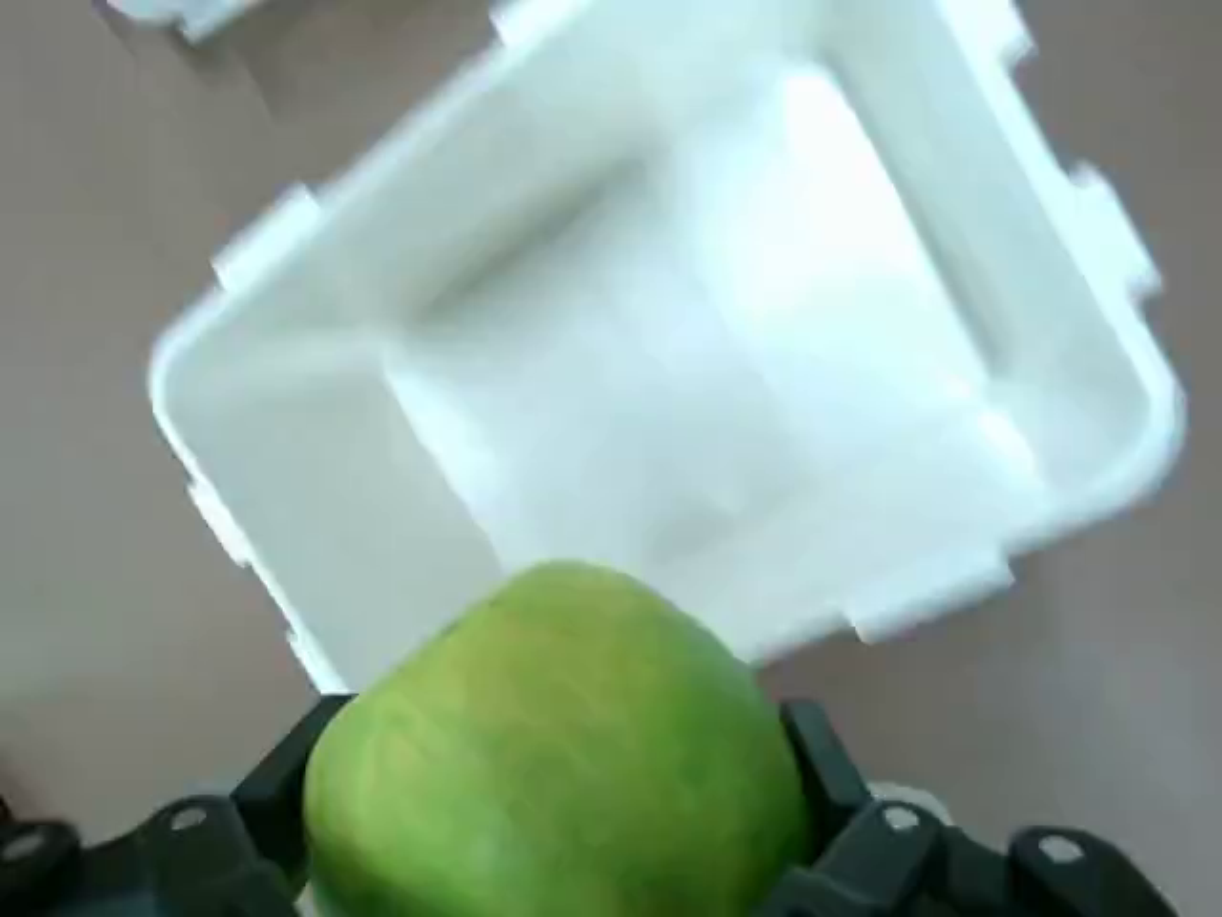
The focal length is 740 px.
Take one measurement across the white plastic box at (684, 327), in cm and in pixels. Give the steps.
Physical size: about 23.3 cm
Endpoints: (153, 366), (1144, 294)
Size in pixels = sqrt((1144 - 153)^2 + (366 - 294)^2) = 994 px
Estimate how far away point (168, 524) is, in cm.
34.8
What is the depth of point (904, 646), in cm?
27.4
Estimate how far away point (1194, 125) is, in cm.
21.6
